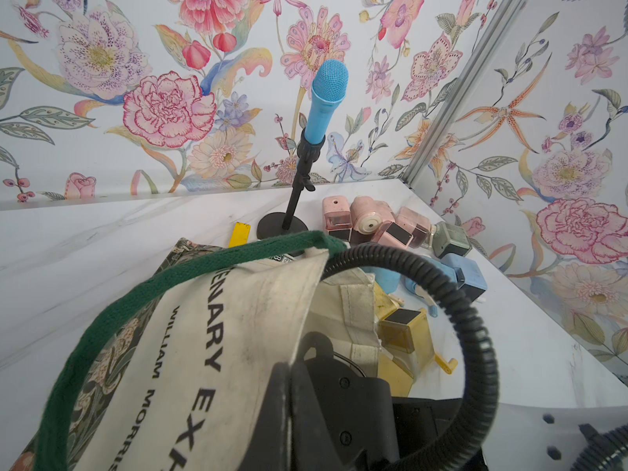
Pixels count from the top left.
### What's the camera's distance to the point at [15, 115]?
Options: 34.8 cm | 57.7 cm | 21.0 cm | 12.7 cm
34.8 cm

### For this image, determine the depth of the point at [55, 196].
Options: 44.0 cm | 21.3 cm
44.0 cm

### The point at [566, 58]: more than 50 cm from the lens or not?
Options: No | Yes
Yes

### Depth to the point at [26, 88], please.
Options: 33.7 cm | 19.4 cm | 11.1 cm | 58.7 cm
33.7 cm

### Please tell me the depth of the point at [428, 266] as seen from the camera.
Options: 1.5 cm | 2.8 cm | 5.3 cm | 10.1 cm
10.1 cm

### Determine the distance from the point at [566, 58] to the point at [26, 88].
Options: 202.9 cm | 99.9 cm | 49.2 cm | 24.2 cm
99.9 cm

